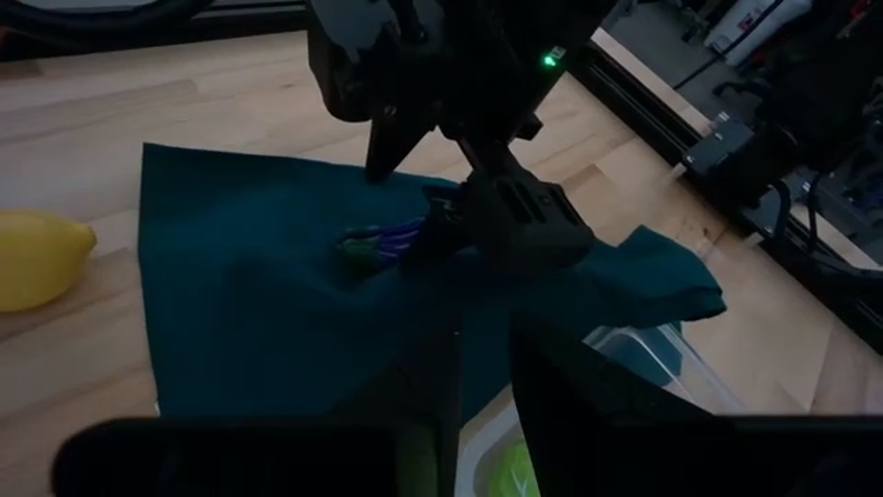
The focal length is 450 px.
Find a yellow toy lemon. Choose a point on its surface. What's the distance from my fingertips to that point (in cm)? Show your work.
Where the fingertips would meet: at (486, 331), depth ≈ 11.0 cm
Yellow toy lemon: at (47, 243), depth ≈ 19.4 cm
Ahead = object depth − fingertip depth = 19.4 − 11.0 = 8.4 cm
Right of the fingertips ≈ -18.4 cm
Down from the fingertips ≈ -2.3 cm
Total distance = √(ahead² + right² + down²) = √(8.4² + (-18.4)² + (-2.3)²) = 20.4 cm
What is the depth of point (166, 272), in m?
0.232
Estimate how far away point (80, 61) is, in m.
0.294
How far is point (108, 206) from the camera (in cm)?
24.6
